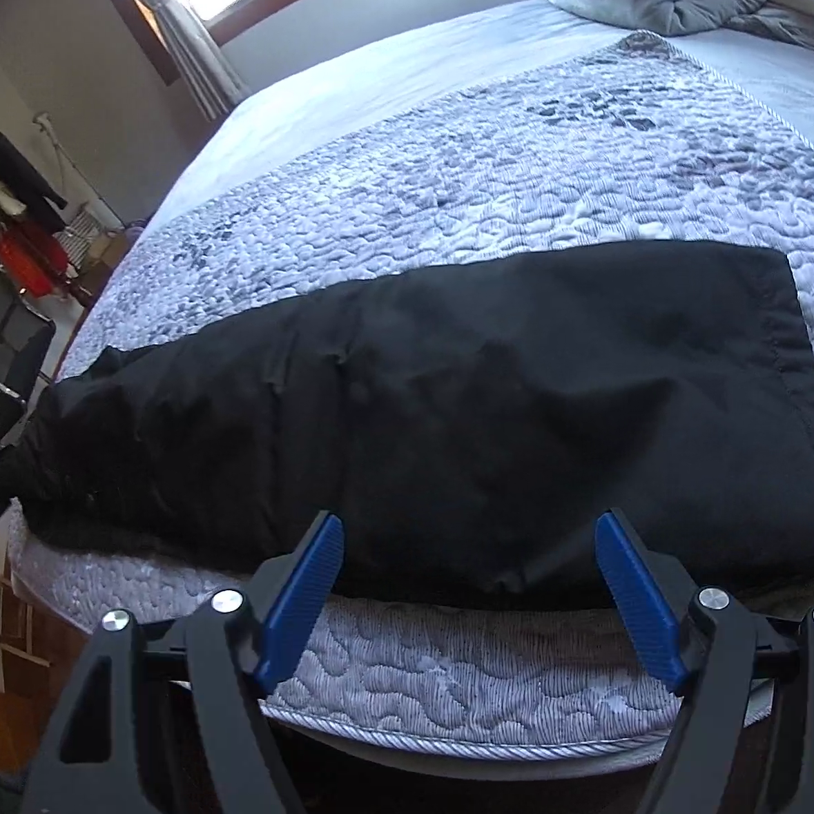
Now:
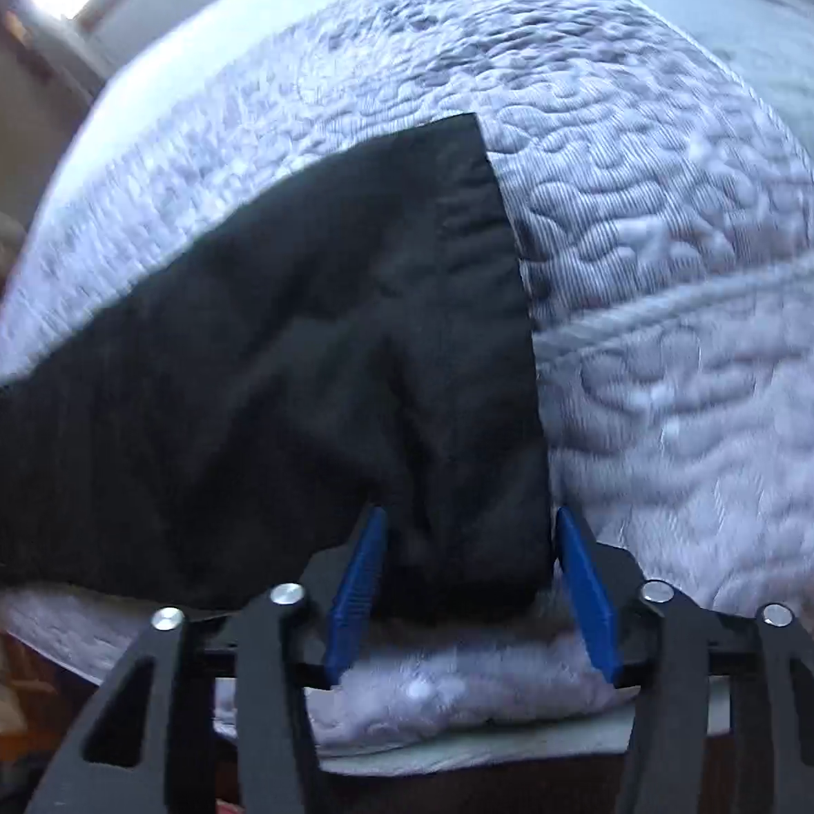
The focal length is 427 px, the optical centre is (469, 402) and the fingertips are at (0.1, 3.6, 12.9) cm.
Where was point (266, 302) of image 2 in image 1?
[637, 329]
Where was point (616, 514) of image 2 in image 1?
out of view
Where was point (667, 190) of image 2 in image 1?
out of view
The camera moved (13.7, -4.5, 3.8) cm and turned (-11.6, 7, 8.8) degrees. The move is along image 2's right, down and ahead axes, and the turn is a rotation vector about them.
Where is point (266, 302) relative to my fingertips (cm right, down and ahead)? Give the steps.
In image 1: (637, 329)
Lens distortion: too large to triangulate
Estimated depth ≈ 15.5 cm
Right of the camera ≈ -8.2 cm
Down from the camera ≈ -4.0 cm
Offset = (right, down, depth) - fingertips = (-8.2, -4.0, 15.5) - (0.1, 3.6, 12.9) = (-8.3, -7.6, 2.6) cm
Is that point where the fingertips would close? no
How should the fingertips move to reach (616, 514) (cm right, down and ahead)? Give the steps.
In image 1: out of view, so can't triangulate
Estimated depth ≈ 13.5 cm
Right of the camera ≈ 5.0 cm
Down from the camera ≈ 3.8 cm
Offset = (right, down, depth) - fingertips = (5.0, 3.8, 13.5) - (0.1, 3.6, 12.9) = (4.9, 0.2, 0.6) cm
Is that point where the fingertips would close? maybe
